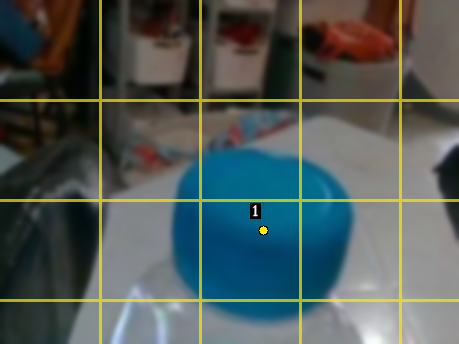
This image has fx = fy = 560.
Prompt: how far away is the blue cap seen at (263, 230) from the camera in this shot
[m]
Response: roughly 0.077 m

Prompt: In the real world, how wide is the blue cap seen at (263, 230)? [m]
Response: roughly 0.026 m

